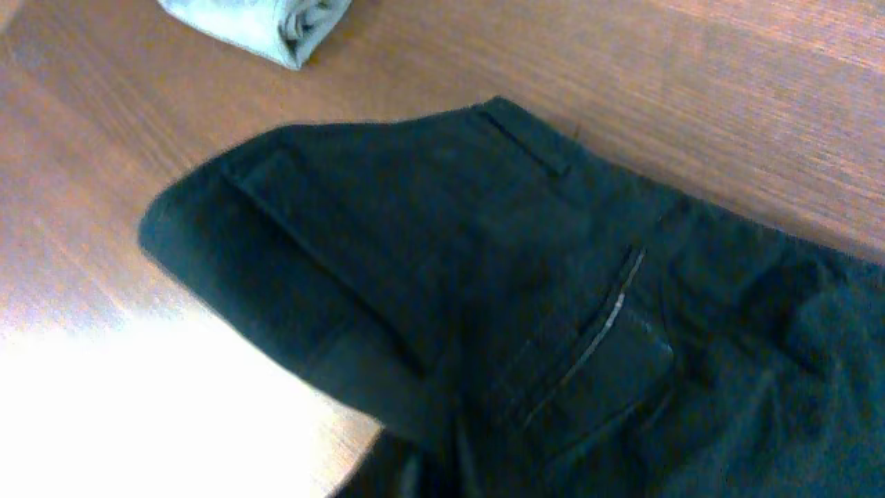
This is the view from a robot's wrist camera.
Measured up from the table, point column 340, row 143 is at 0.000 m.
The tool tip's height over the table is 0.177 m.
